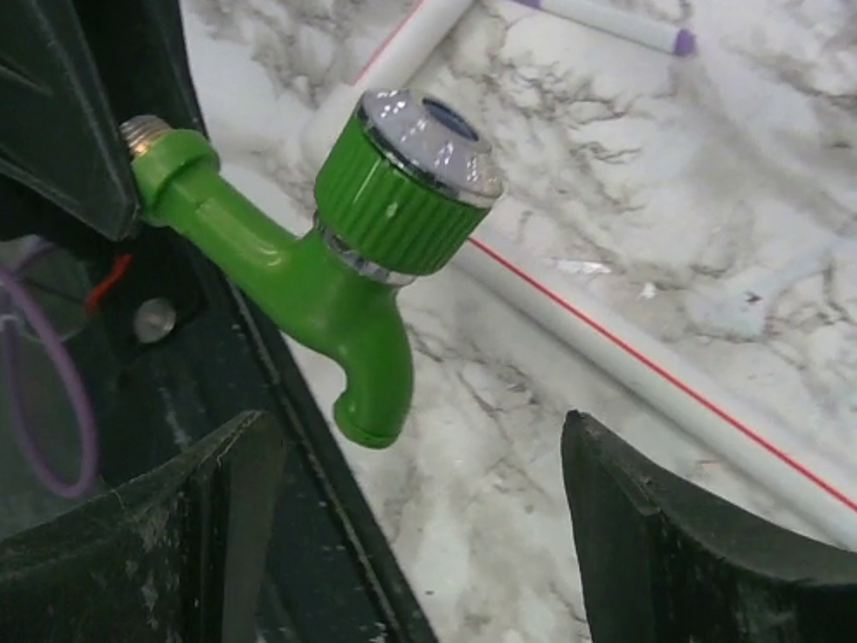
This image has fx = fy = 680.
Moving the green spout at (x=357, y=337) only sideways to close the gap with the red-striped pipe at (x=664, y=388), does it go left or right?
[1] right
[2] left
[1] right
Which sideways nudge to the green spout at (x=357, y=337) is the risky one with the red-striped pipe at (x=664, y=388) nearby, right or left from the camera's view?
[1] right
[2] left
[1] right
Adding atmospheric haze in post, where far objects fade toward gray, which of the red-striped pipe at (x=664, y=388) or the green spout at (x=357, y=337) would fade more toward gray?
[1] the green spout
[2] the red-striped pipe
[2] the red-striped pipe
